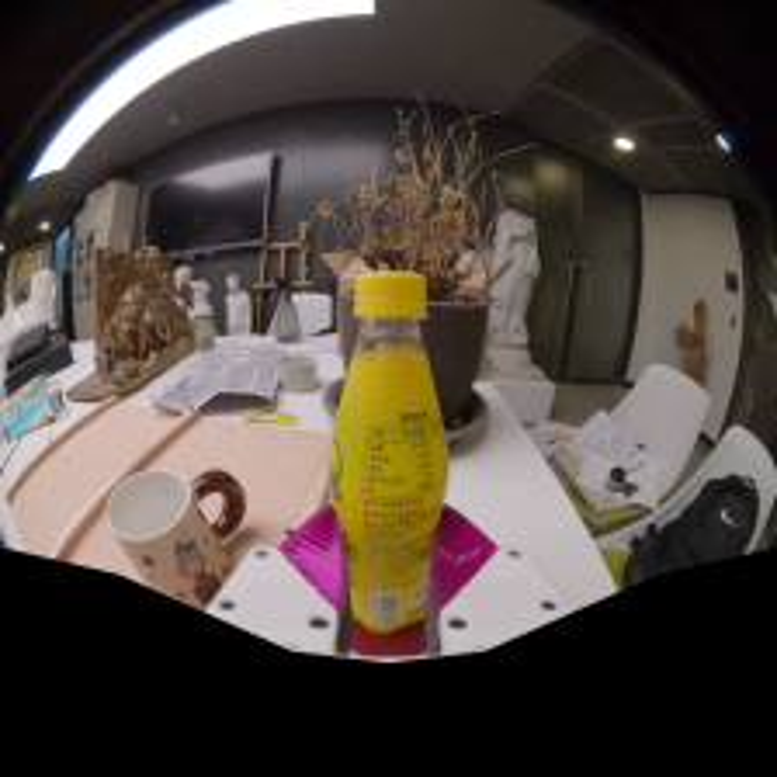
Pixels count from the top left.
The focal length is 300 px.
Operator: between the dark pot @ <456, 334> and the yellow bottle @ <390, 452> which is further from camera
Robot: The dark pot.
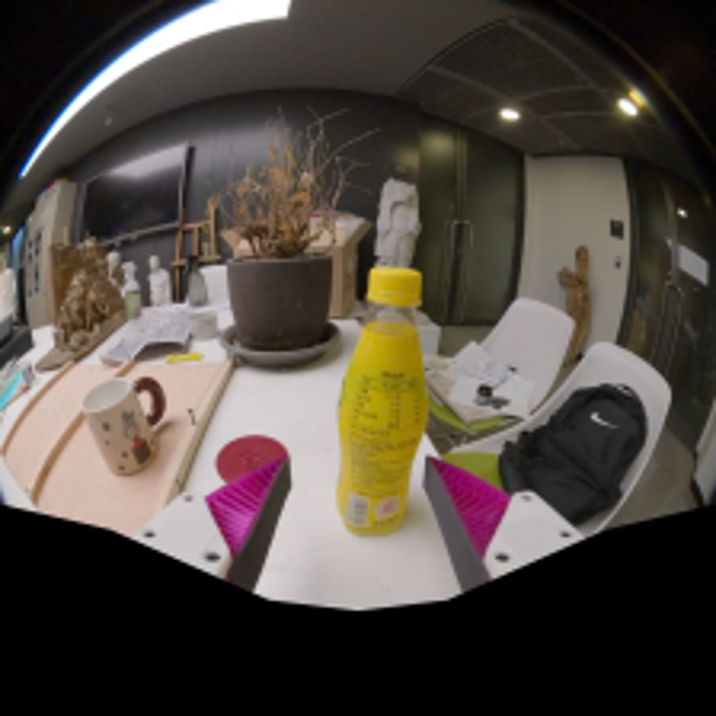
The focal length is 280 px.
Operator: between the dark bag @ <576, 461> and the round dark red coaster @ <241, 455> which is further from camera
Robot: The dark bag.
